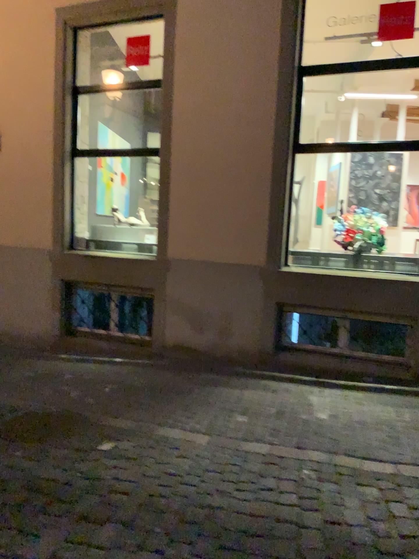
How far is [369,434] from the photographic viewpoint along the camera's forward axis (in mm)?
3566

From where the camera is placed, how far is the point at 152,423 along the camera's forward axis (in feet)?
12.6

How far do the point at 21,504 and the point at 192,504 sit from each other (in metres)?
0.96

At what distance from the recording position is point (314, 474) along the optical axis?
2977 mm

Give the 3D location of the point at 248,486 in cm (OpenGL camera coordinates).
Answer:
(24, -129, -280)

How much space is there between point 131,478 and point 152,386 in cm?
196

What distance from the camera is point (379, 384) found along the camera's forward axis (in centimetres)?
470

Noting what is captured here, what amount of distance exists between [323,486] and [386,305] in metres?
2.59

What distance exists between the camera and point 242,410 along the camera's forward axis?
4.08m

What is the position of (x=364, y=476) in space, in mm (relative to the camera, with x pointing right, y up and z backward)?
(993, -1291, -2955)

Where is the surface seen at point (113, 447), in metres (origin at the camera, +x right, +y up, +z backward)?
(-0.69, -1.27, -3.37)

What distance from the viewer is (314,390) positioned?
4.53m

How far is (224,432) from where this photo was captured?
3629 mm

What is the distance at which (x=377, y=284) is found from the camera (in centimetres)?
488

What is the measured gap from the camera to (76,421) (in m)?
3.93
